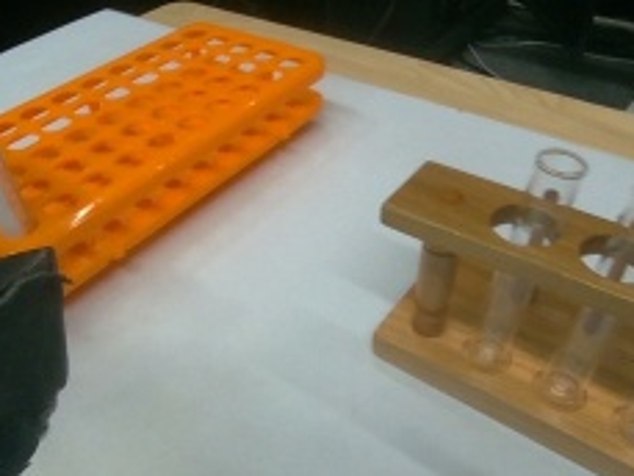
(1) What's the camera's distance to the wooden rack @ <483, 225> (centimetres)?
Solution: 20.1
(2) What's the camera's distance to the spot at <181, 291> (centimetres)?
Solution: 30.2
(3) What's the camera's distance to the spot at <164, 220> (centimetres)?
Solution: 32.3
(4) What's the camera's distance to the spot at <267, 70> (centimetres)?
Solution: 38.1
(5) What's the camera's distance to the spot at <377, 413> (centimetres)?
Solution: 24.6
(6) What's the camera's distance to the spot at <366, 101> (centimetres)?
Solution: 44.2
